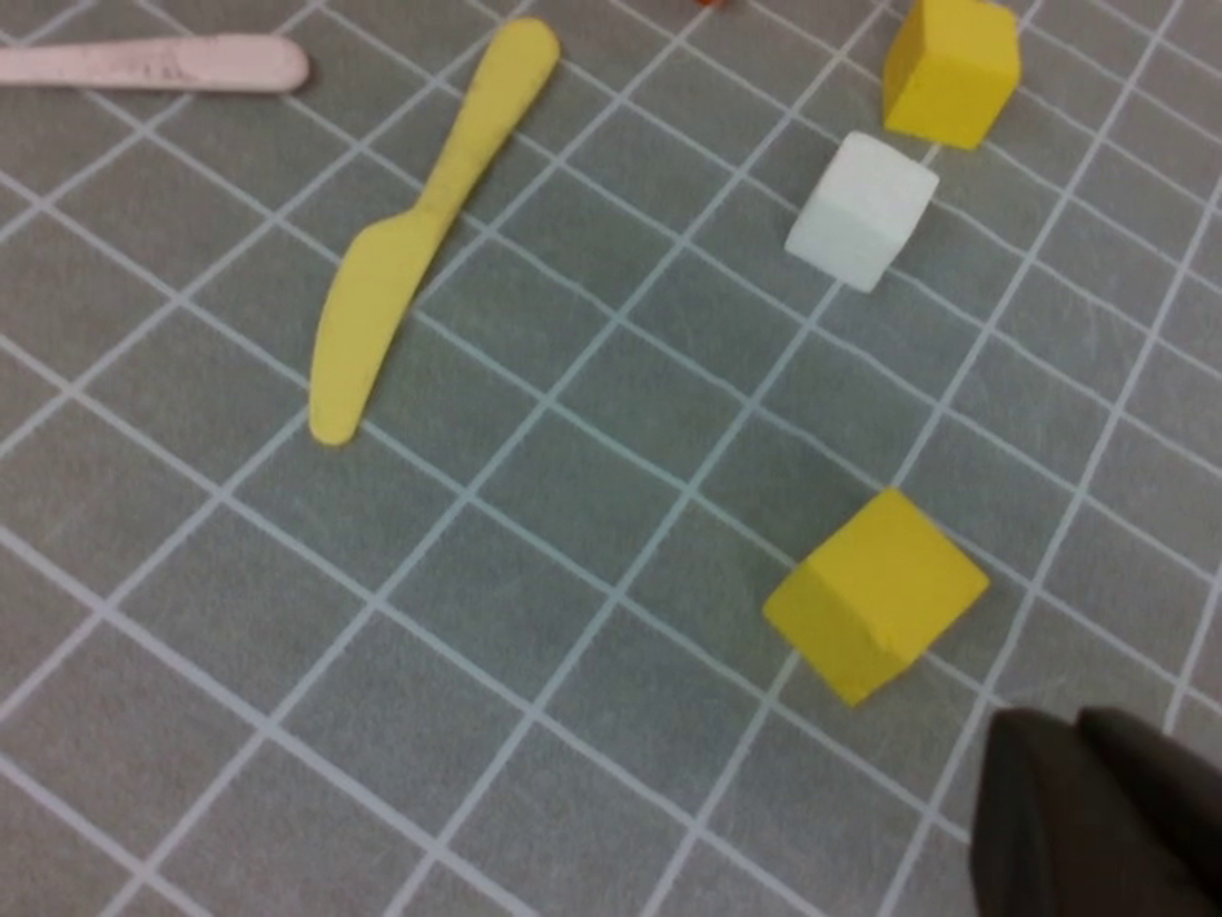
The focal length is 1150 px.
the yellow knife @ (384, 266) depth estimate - 33.2 cm
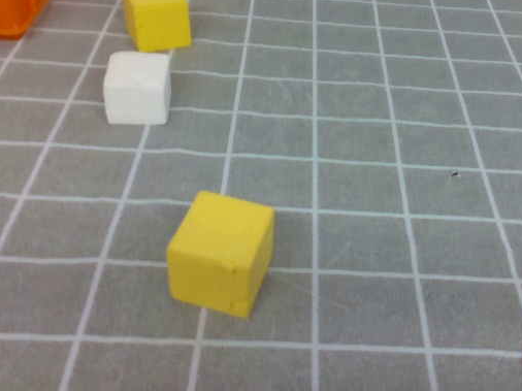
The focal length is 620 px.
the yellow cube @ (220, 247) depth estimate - 25.1 cm
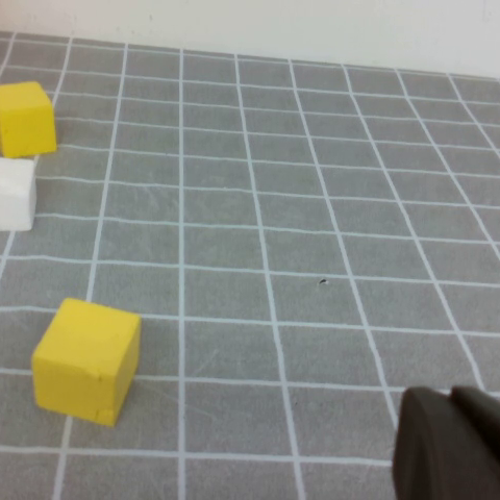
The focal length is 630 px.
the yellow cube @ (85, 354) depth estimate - 25.1 cm
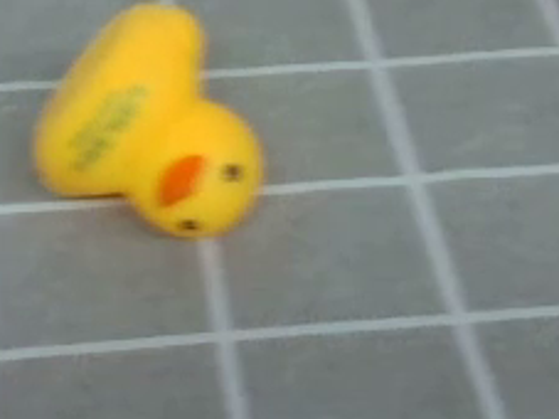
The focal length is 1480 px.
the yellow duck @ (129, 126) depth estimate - 30.9 cm
